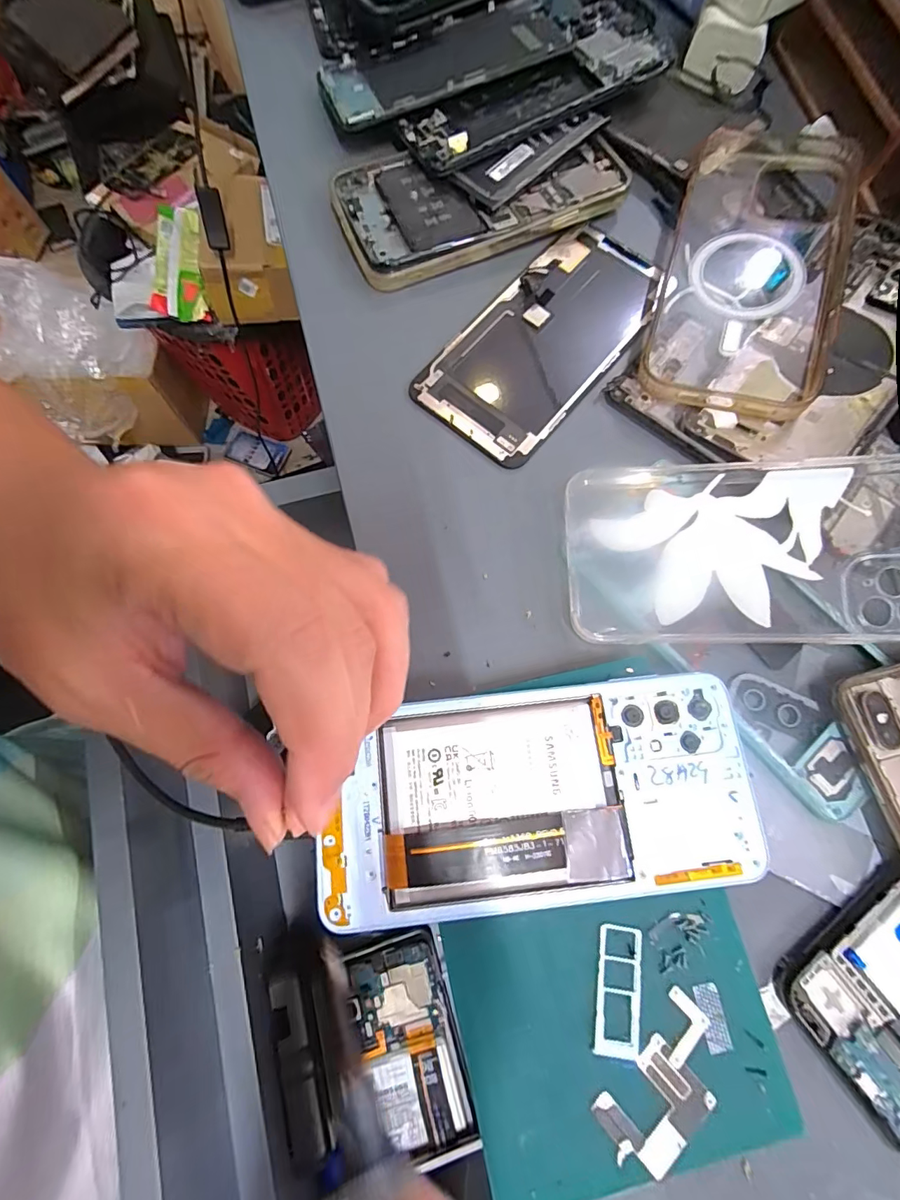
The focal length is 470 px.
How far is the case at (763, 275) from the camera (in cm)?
24.7
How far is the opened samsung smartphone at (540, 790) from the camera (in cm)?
17.4
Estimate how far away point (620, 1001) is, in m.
0.163
